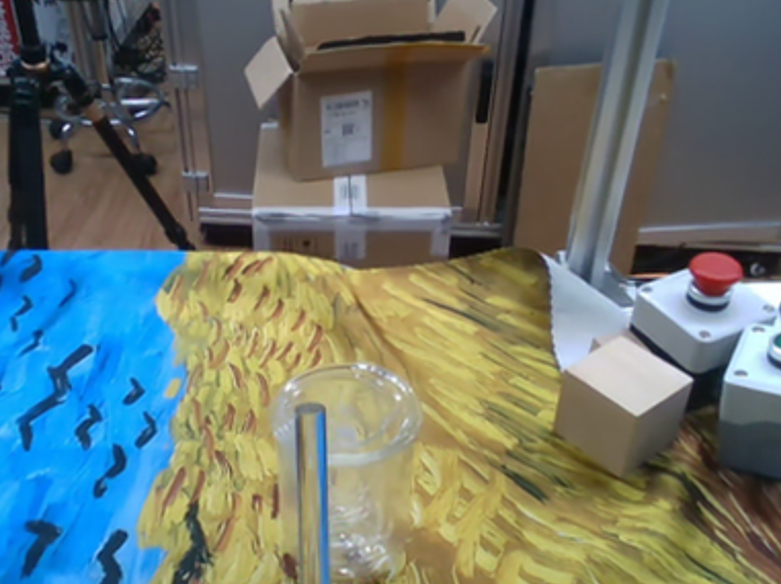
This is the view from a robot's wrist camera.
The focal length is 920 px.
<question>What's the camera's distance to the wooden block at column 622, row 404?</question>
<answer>~0.590 meters</answer>
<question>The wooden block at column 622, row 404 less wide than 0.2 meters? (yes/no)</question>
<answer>Yes</answer>
